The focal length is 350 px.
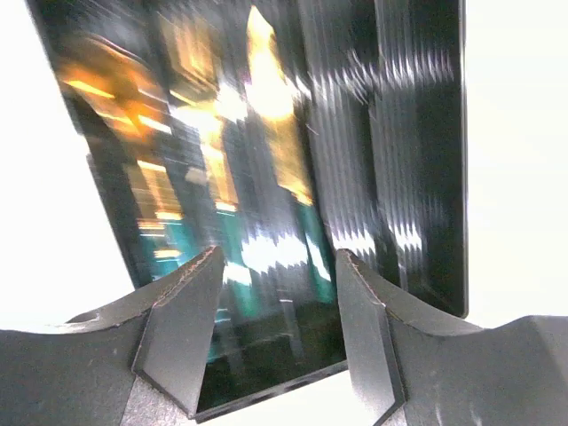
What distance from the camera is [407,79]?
243 mm

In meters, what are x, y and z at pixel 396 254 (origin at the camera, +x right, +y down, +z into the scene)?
(0.084, 0.035, 0.281)

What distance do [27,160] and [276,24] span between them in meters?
0.17

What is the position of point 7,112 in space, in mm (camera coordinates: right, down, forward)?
(-161, -56, 195)

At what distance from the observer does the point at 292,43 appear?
0.718 feet

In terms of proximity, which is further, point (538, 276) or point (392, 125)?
point (538, 276)

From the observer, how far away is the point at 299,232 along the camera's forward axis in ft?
0.84

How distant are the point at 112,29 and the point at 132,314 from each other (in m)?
0.18

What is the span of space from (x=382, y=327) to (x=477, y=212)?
0.864 feet

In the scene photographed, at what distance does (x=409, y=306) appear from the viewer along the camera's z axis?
0.276ft

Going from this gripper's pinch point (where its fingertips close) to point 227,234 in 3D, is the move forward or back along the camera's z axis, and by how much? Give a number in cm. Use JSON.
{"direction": "forward", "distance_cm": 9.2}

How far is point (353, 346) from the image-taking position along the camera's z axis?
0.11m

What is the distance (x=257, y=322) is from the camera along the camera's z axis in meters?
0.26

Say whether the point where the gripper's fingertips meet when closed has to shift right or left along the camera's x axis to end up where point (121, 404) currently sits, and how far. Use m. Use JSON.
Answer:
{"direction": "left", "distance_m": 0.028}

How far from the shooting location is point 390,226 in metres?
0.27

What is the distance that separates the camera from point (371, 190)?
26.0 centimetres

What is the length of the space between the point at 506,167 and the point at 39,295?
1.197 ft

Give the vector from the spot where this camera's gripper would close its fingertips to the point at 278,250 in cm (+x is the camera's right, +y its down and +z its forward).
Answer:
(-0.4, 1.0, 10.6)

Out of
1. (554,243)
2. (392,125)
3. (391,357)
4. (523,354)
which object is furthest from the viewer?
(554,243)

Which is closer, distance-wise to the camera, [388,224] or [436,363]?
[436,363]

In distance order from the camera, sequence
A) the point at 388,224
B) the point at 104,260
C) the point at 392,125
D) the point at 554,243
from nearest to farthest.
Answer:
the point at 104,260 → the point at 392,125 → the point at 388,224 → the point at 554,243

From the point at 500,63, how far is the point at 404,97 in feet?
0.29

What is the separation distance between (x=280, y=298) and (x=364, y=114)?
14.8 cm

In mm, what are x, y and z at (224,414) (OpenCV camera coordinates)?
(-45, 135, 229)

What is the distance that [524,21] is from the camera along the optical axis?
258mm

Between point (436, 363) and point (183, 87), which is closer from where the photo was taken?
point (436, 363)

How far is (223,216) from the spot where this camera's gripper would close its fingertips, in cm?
9.8
